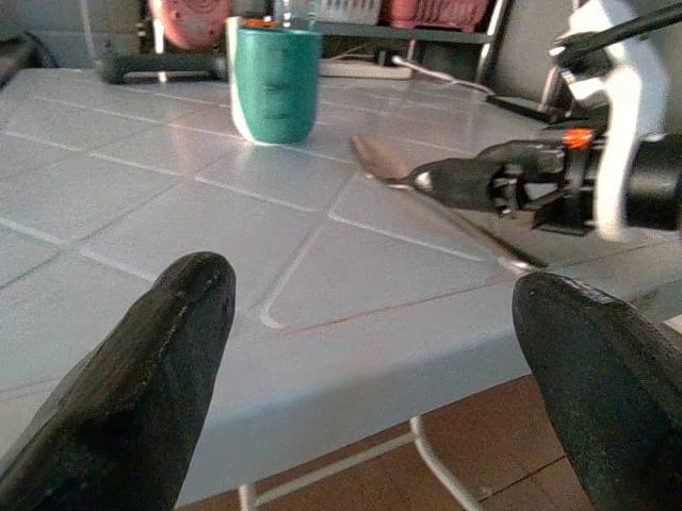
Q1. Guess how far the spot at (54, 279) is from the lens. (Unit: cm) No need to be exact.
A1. 20 cm.

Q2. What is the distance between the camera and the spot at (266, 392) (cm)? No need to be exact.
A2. 15 cm.

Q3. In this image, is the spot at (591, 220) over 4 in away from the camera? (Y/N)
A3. Y.

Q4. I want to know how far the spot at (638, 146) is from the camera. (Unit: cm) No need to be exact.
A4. 20 cm.

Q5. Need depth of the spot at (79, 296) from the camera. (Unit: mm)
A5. 188 mm.

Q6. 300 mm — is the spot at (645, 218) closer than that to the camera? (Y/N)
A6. Y.

